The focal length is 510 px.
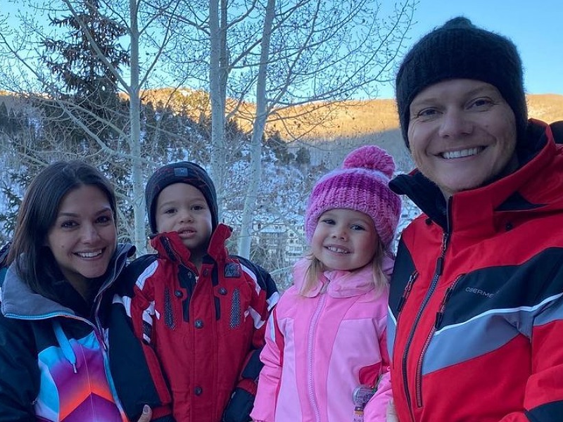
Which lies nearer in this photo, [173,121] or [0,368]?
[0,368]

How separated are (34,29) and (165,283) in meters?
4.92

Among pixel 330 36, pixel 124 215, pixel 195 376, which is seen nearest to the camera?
pixel 195 376

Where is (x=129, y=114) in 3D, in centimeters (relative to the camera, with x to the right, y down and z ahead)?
(-176, -111, 592)

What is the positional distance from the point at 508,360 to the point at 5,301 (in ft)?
4.80

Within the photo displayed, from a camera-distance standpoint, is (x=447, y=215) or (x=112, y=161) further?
(x=112, y=161)

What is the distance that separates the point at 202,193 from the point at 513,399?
4.71 ft

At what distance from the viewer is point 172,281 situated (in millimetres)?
1919

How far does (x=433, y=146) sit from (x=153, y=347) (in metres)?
1.20

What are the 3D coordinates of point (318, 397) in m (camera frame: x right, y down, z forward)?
(0.11, 0.58, 1.60)

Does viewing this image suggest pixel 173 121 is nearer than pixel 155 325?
No

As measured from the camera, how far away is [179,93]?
573 cm

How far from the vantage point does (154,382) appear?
176cm

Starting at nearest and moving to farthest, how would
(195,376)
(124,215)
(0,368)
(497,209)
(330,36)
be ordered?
(497,209) → (0,368) → (195,376) → (330,36) → (124,215)

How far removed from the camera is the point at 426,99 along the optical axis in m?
1.28

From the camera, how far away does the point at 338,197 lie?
1.78 meters

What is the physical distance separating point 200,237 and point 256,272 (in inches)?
11.3

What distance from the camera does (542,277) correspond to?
38.7 inches

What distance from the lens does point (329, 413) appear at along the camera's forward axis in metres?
1.57

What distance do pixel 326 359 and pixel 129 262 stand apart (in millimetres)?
958

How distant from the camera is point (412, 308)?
4.16 ft

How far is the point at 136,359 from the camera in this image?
5.75 feet

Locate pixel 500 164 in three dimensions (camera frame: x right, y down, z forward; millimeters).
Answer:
(508, -107, 1200)
